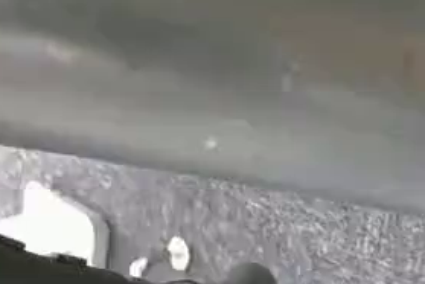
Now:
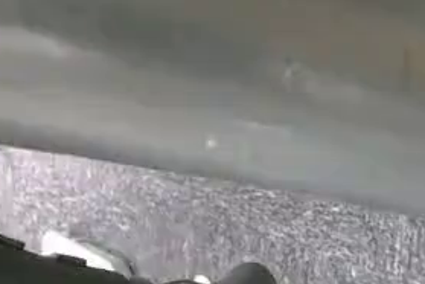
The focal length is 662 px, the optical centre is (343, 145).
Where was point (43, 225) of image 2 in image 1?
[26, 174]
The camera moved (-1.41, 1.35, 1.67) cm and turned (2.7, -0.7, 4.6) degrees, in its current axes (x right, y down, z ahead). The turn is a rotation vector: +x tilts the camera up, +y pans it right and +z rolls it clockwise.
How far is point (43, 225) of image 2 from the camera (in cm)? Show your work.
In image 1: (26, 174)
Lens distortion: small
Corrected for the turn = (26, 174) rotated by (-2.7, 0.7, -4.6) degrees = (39, 230)
Parallax in y = 230 - 225 = 5 px, too small to triangulate
Estimated depth ≈ 133.4 cm
